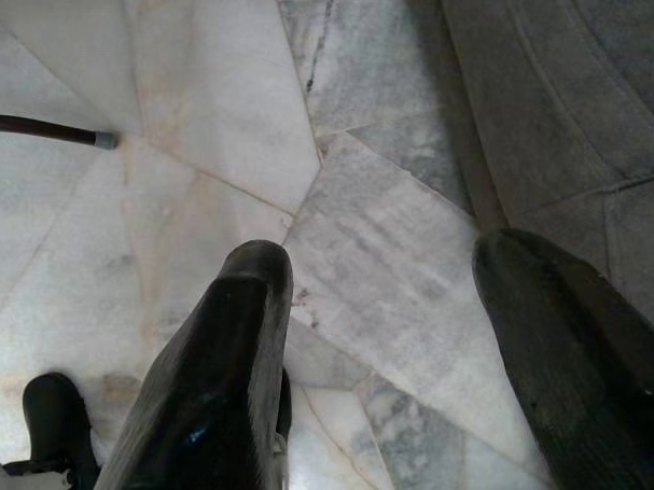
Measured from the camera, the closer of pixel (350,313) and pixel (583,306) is pixel (583,306).
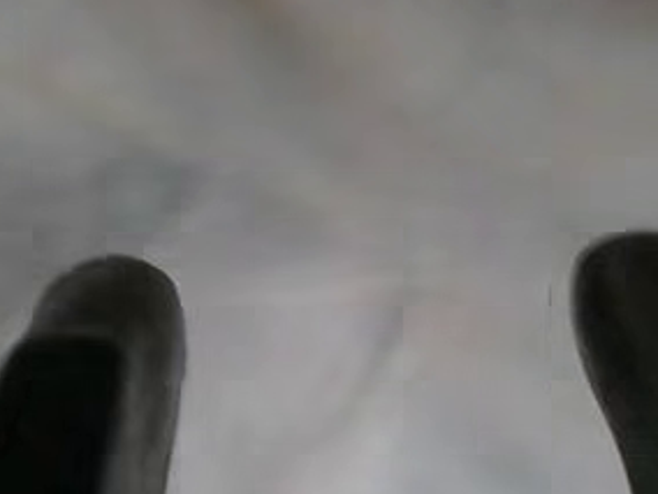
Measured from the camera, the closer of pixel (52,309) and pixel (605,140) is pixel (52,309).
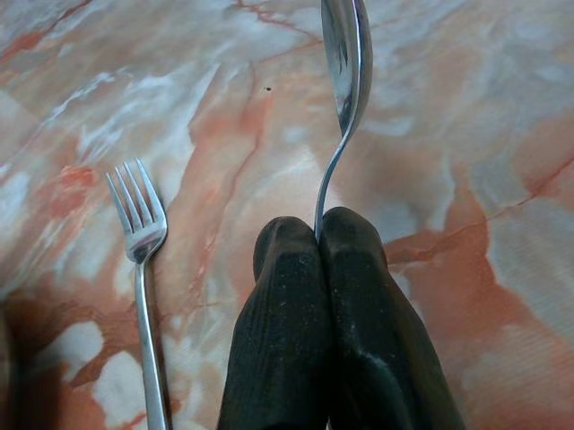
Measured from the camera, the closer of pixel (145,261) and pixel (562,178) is pixel (562,178).
